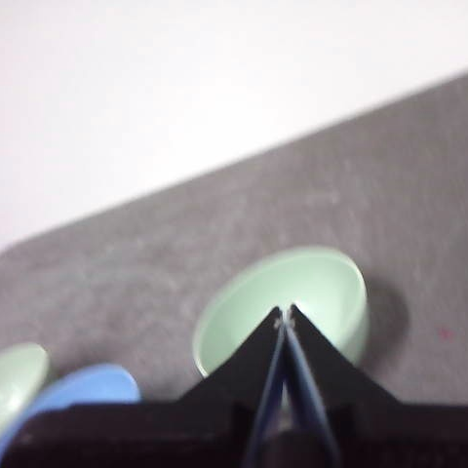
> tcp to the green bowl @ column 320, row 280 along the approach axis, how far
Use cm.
21.6 cm
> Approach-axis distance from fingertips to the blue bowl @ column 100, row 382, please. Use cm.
17.8 cm
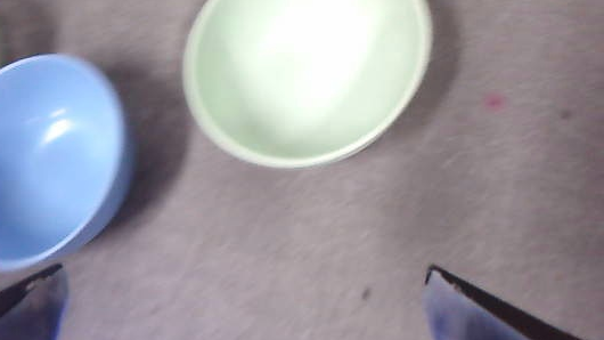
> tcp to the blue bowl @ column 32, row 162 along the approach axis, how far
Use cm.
24.9 cm
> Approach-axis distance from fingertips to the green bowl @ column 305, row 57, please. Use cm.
23.4 cm
